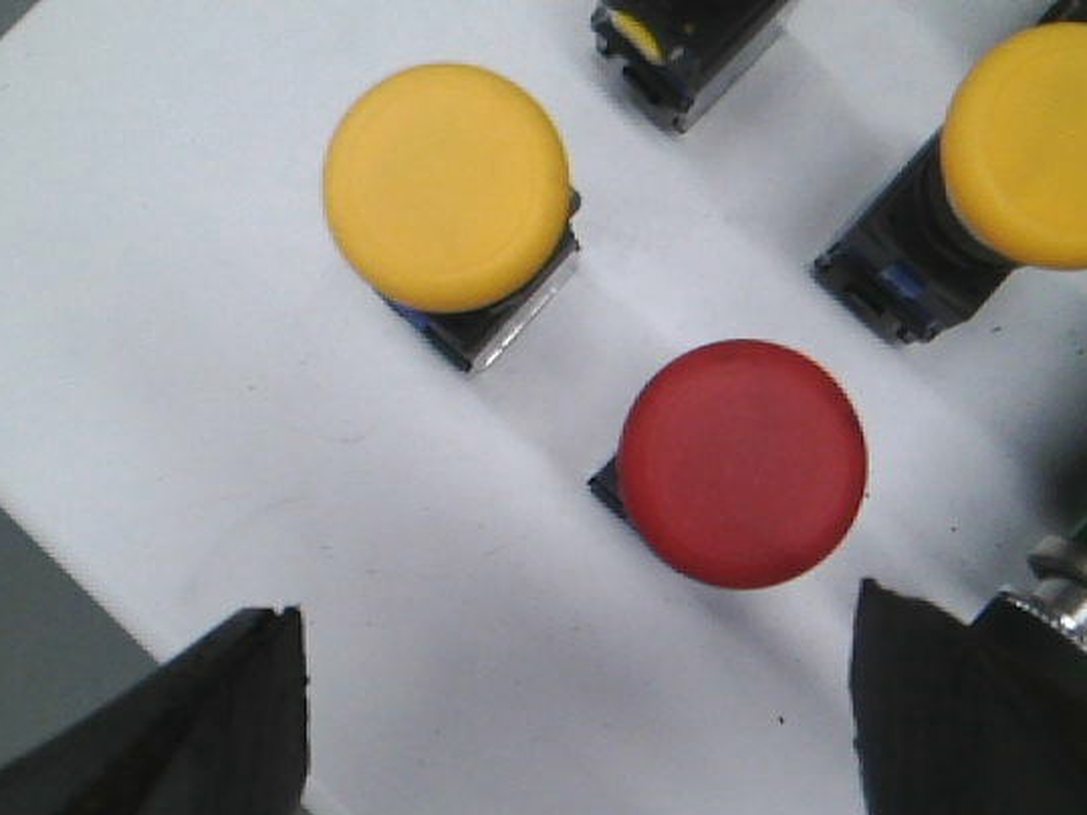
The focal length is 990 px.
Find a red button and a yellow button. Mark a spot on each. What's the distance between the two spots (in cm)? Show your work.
Red button: at (743, 444), depth: about 15.1 cm
Yellow button: at (446, 172), depth: about 15.2 cm
Difference in the image plane: about 6.1 cm
Depth difference = 15.2 - 15.1 = 0.1 cm
Total distance = sqrt(difference in the image plane^2 + depth difference^2) = sqrt(6.1^2 + 0.1^2) = 6.1 cm
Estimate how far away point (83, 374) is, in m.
0.22
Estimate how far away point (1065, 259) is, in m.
0.15
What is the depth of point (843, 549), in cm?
22.5
